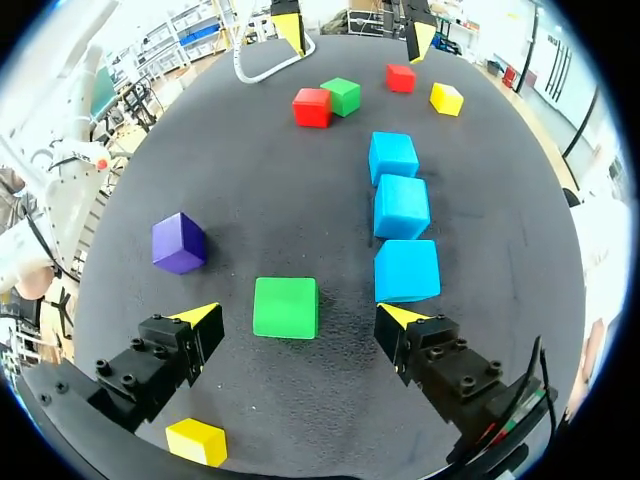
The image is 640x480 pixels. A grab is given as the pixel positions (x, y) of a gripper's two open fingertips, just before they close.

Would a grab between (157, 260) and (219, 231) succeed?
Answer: Yes

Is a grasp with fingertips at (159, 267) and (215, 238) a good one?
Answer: Yes

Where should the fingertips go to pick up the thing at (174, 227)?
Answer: [[157, 267], [219, 238]]

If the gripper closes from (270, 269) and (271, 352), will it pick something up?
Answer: Yes

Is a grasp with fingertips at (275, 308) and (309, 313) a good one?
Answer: No

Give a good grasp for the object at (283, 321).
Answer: [[249, 309], [337, 310]]

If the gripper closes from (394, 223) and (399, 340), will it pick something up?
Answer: No

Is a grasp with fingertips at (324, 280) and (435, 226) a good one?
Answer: No

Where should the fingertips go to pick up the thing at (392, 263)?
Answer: [[352, 242], [441, 313]]

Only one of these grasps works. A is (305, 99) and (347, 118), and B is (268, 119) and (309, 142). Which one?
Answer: A

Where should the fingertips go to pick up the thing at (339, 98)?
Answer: [[307, 131], [361, 96]]

